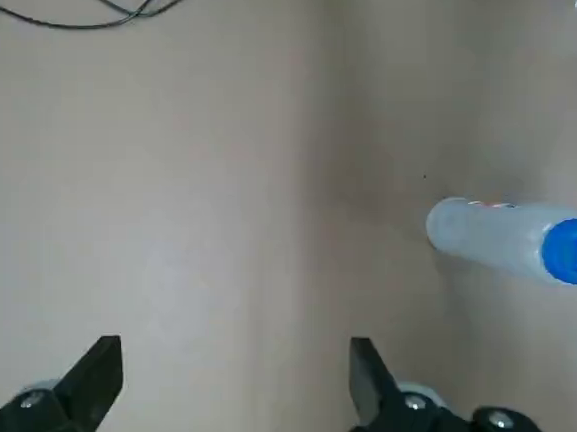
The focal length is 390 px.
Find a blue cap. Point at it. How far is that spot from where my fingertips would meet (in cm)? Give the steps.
Where the fingertips would meet: pixel (238, 343), depth ~ 15.6 cm
Blue cap: pixel (560, 242), depth ~ 37.2 cm
Ahead = object depth - fingertip depth = 37.2 - 15.6 = 21.6 cm
Right of the fingertips ~ 30.0 cm
Down from the fingertips ~ -2.6 cm
Straight-line distance = sqrt(ahead**2 + right**2 + down**2) = sqrt(21.6**2 + 30.0**2 + (-2.6)**2) = 37.1 cm
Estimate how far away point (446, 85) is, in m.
0.584
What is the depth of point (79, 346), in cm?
60.7
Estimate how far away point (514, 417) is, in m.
0.089
